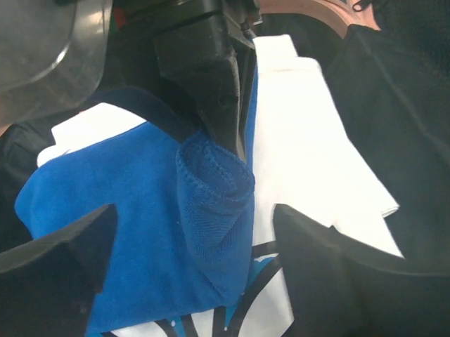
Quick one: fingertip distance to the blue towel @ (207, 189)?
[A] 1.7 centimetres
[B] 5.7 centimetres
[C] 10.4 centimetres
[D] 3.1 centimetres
[A]
